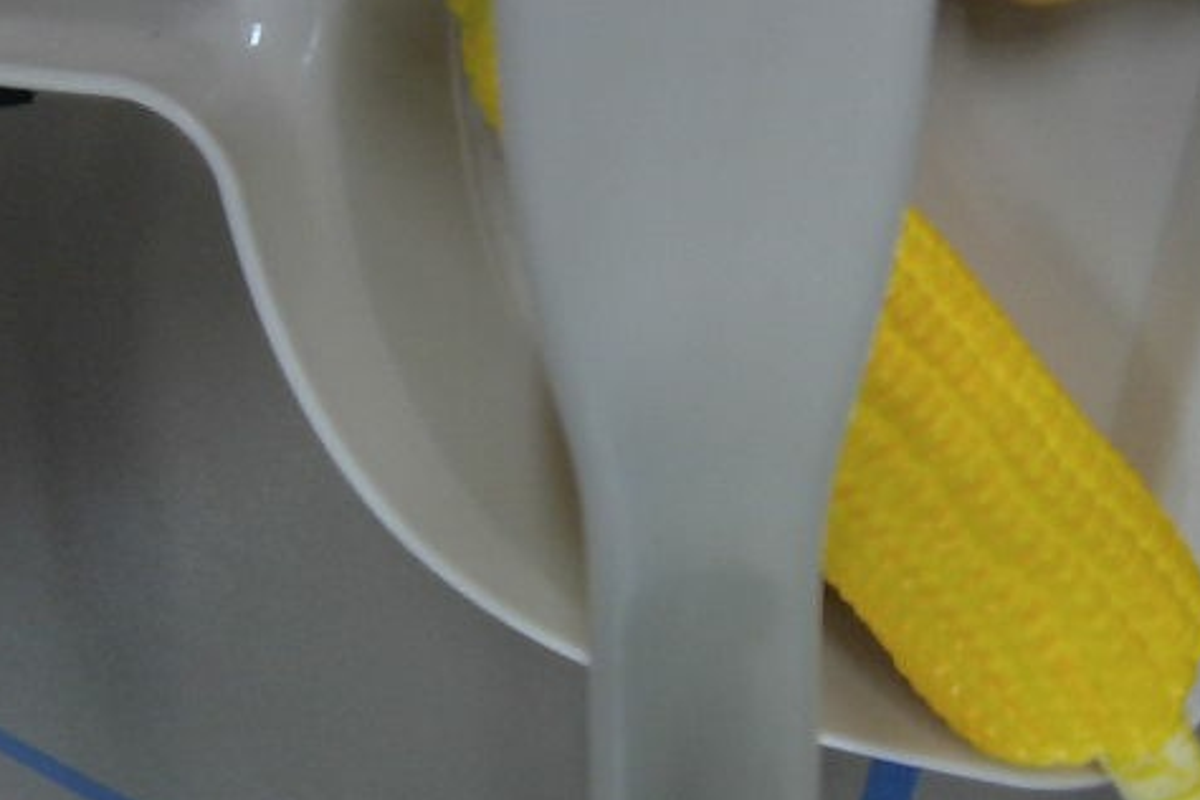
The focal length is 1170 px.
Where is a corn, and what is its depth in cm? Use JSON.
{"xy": [1021, 578], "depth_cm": 17.4}
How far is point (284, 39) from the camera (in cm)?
20.0
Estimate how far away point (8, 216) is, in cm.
32.6
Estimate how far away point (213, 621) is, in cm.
33.7
